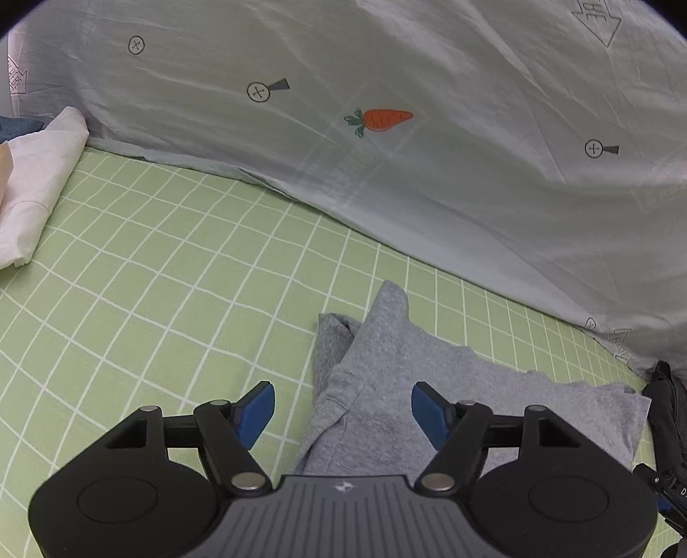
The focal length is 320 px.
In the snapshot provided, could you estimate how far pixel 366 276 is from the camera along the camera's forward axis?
332mm

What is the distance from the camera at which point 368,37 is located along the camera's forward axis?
0.227m

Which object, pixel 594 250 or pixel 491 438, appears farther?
pixel 594 250

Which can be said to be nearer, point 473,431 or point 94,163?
point 473,431

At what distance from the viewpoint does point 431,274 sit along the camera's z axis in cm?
37.2

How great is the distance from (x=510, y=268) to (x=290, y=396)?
35.5 centimetres

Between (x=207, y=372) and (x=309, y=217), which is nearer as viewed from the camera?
(x=207, y=372)

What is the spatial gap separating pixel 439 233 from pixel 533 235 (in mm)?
142

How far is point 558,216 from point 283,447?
1.405ft

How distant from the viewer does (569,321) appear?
426mm

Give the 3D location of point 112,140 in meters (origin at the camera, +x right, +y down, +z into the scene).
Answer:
(-0.326, -0.245, 0.320)

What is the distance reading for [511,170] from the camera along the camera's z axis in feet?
1.055

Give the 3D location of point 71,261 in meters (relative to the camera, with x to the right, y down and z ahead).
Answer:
(-0.256, -0.048, 0.220)

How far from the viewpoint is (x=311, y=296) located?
291mm

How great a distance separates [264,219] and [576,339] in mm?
492

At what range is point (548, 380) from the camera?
32.8 centimetres

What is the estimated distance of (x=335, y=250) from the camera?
0.339 meters

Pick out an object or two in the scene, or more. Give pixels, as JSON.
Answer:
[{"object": "grey garment", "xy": [387, 386]}]
